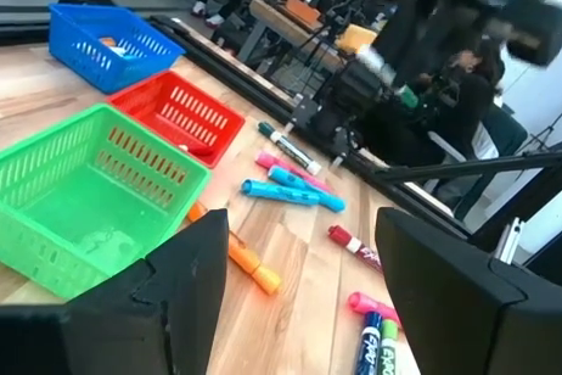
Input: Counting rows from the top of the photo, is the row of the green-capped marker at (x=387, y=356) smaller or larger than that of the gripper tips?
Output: The row number is larger for the green-capped marker at (x=387, y=356).
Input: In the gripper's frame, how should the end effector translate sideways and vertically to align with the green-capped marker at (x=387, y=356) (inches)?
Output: The gripper should go 3.7 in right and 9.0 in down.
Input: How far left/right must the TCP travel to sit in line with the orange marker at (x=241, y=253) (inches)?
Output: Looks like 1.5 in left.
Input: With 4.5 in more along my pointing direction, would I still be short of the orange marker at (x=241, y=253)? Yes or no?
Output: yes
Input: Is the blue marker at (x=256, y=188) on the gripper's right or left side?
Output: From what I can see, left.
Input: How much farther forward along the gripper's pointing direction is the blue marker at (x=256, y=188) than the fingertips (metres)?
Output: The blue marker at (x=256, y=188): 0.325 m.
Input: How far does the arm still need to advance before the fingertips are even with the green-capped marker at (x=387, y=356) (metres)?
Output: 0.172 m in the pointing direction.
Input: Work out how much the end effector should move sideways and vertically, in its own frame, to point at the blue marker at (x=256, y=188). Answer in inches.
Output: Aligning the claw with the blue marker at (x=256, y=188) in the gripper's frame takes 1.1 in left and 5.2 in down.
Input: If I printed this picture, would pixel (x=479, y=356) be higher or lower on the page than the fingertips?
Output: Pixel (x=479, y=356) is lower in the picture.
